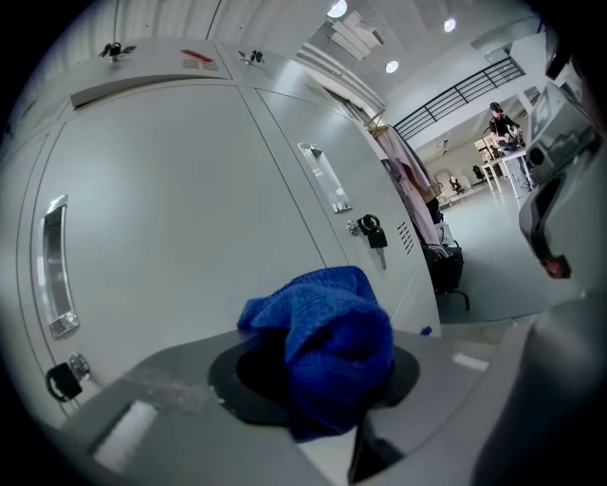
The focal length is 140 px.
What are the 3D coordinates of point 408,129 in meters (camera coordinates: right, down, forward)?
(2.631, -3.001, 2.623)

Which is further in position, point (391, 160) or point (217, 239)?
point (391, 160)

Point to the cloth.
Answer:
(326, 338)

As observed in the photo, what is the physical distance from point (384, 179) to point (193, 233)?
354mm

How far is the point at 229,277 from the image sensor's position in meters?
0.09

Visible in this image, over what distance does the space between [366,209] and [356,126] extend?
30.6cm

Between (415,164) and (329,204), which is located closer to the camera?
(329,204)

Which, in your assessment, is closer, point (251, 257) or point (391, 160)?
point (251, 257)

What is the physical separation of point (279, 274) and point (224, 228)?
0.05 m

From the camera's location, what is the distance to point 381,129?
782 mm

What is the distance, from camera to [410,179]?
86.7 cm

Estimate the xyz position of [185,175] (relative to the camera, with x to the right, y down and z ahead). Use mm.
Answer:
(-93, -54, 84)

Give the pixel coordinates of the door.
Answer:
(171, 238)

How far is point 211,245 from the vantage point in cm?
8.6

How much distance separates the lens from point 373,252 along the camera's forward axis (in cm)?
17.9

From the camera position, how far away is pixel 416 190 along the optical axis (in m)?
0.87

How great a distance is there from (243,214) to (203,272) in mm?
50

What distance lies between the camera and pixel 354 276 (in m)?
0.11

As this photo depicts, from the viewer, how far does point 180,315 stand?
6.5 cm
